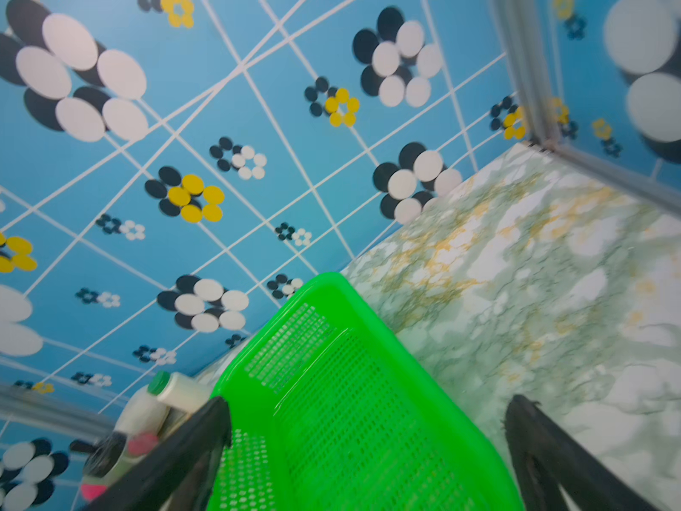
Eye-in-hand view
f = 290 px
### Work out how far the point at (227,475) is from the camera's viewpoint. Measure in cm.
34.5 centimeters

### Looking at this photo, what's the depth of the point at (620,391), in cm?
22.7 centimeters

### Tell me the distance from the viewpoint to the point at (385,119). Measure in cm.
48.1 centimeters

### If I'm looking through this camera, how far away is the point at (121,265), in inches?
22.2 inches

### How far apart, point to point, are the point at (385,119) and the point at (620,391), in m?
0.442 meters

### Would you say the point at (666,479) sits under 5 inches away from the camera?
no

